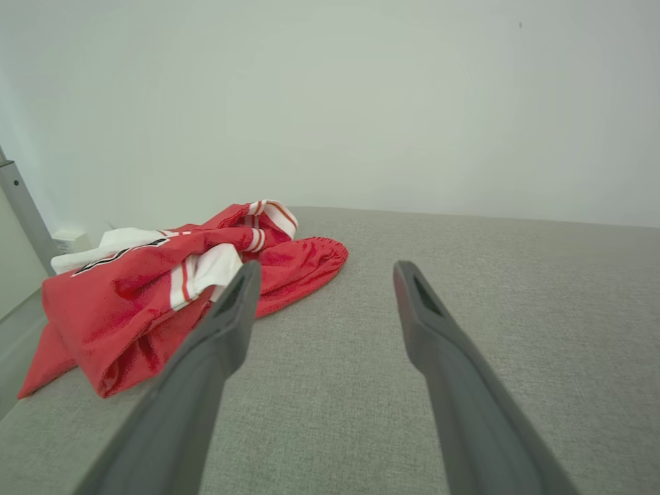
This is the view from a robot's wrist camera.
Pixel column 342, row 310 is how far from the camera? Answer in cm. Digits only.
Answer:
28.9
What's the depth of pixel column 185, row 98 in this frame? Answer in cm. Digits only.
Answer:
61.6
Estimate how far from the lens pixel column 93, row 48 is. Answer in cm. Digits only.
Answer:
59.9
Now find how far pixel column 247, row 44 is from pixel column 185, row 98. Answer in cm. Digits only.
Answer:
15.9
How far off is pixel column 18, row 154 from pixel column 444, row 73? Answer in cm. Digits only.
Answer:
90.9
